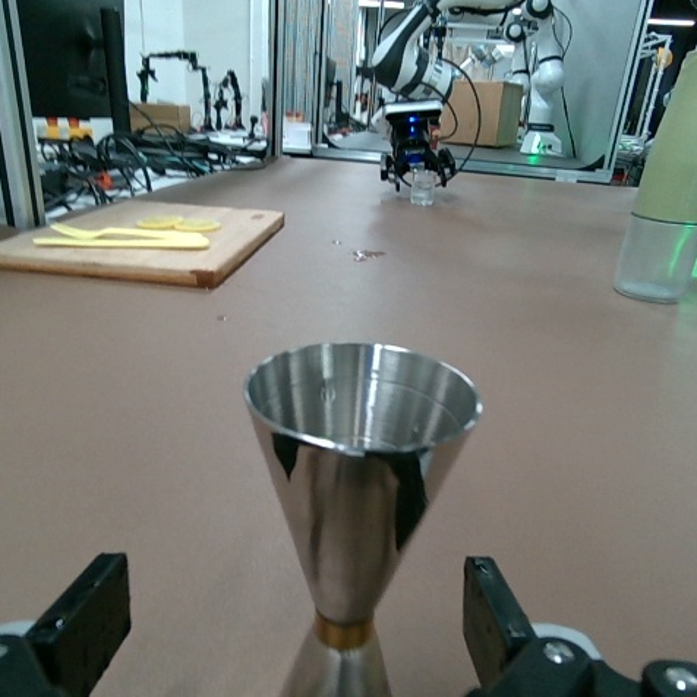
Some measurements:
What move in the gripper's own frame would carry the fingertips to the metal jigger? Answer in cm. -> right 1.7 / up 4.7 / back 2.6
